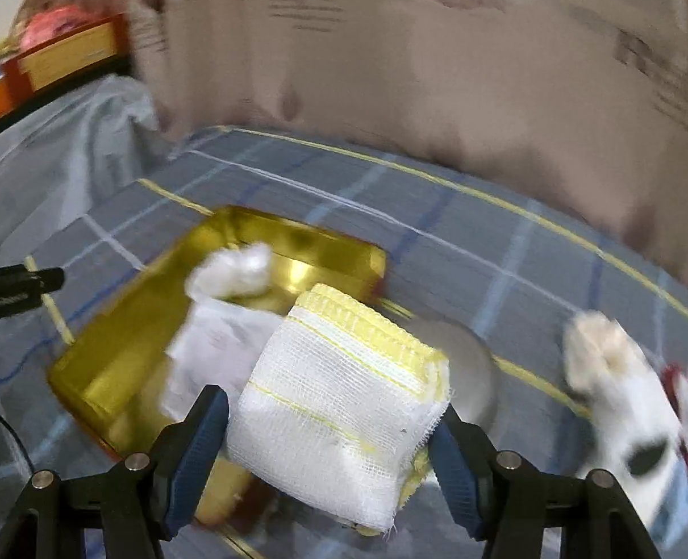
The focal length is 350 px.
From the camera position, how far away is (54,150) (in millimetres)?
599

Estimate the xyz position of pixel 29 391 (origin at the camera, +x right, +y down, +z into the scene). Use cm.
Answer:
(-28.9, 9.9, 21.2)

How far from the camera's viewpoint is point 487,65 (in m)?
0.337

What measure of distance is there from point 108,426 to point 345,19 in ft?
1.744

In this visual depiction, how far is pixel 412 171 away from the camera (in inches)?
18.10

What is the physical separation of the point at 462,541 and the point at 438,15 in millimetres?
506

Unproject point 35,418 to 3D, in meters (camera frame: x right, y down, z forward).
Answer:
(-0.266, 0.117, 0.196)

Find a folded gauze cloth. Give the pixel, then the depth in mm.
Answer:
(341, 408), 101 mm

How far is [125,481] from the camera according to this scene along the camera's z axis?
0.057 metres

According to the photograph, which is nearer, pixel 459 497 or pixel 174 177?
pixel 459 497

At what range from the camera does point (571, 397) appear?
0.761 ft

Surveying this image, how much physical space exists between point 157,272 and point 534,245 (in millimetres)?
395

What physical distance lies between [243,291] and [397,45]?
363 millimetres

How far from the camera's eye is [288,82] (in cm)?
52.2

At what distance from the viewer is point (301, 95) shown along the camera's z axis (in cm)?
52.5

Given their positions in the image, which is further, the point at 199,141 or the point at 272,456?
the point at 199,141

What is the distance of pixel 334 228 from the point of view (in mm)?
376

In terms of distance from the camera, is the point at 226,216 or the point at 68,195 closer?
the point at 226,216
